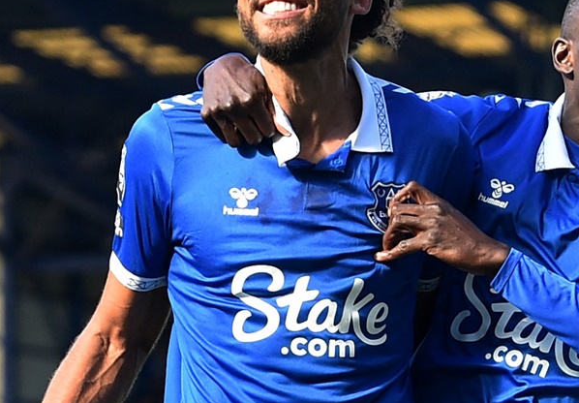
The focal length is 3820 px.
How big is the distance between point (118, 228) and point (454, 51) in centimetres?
4068

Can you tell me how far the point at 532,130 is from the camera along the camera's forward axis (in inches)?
342

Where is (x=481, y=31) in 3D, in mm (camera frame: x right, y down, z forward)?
(2374, -2099, 47212)

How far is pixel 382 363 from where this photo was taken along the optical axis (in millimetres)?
7585

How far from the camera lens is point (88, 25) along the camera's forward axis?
151ft

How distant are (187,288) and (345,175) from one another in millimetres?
396

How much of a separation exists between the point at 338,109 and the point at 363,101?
7 centimetres

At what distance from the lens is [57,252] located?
62.4 m

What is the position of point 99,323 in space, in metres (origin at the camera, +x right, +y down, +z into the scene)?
(-0.40, 0.26, 8.07)

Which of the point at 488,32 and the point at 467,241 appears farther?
the point at 488,32

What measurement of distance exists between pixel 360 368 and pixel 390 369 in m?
0.14

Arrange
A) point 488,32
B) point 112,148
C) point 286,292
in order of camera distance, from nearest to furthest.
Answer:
point 286,292 → point 488,32 → point 112,148

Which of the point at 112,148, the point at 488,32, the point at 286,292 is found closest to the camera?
the point at 286,292

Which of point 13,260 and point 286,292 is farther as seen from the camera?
point 13,260

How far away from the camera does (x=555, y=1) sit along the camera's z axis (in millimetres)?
44734

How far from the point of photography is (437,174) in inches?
312

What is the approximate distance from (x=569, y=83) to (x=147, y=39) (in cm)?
3941

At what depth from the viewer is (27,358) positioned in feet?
206

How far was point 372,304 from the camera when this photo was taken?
755 centimetres

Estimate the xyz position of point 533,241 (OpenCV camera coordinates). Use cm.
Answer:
(53, 9, 831)

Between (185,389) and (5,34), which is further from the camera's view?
(5,34)

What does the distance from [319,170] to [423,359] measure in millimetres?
815

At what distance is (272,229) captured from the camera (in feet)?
24.7
